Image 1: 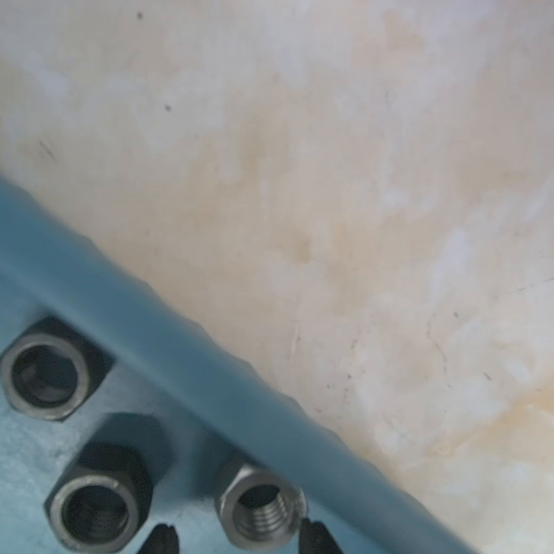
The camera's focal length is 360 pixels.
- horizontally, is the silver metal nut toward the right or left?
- left
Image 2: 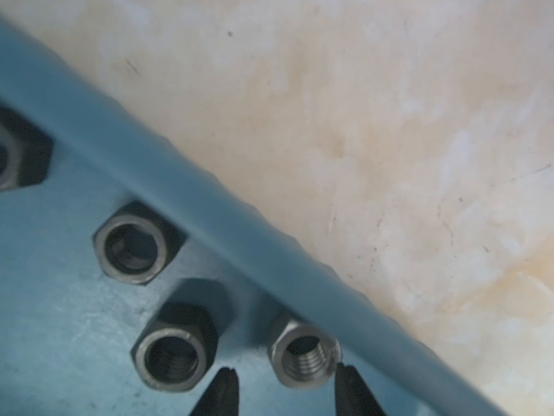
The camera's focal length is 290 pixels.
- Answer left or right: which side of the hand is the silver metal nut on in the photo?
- left
